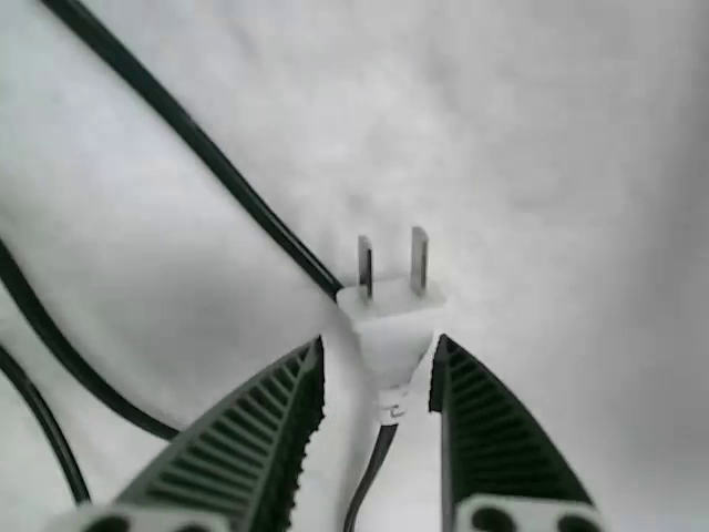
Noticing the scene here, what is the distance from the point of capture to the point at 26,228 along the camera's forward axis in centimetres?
10.7

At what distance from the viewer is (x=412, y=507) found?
0.586 ft

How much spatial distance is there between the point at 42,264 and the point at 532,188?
10.9 cm

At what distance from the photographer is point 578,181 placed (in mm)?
108

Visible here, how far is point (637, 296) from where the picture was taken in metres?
0.13

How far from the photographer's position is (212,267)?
0.378 ft

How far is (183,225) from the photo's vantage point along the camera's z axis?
109 millimetres

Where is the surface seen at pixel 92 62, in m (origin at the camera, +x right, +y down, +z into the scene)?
(-0.044, -0.035, 0.089)

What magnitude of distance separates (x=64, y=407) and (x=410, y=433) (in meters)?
0.10

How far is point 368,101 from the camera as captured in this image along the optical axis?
0.10m

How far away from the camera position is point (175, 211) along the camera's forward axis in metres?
0.11

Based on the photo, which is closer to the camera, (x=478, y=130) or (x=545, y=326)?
(x=478, y=130)

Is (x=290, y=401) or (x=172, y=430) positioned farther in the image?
(x=172, y=430)

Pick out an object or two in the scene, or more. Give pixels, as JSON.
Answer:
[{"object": "two-prong plug", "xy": [391, 305]}, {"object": "black cable", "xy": [189, 134]}]

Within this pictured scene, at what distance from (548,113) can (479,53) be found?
19 mm

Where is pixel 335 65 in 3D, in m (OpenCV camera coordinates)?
(-0.002, -0.035, 0.091)

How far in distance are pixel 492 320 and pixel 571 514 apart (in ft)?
0.20
